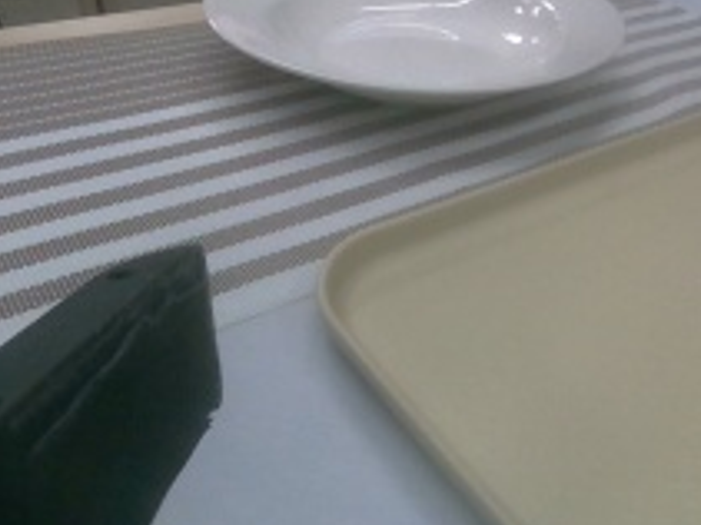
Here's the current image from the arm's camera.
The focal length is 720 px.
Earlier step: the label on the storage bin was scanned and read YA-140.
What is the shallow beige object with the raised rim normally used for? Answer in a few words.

Carrying food or dishes

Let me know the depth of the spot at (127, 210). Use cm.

28.3

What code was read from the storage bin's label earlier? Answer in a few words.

YA-140

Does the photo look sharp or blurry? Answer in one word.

Blurry

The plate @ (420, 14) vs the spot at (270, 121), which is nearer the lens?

spot at (270, 121)

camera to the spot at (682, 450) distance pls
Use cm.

18.6

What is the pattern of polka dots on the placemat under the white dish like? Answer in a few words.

It has stripes, not polka dots.

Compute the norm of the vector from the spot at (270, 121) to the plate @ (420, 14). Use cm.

14.2

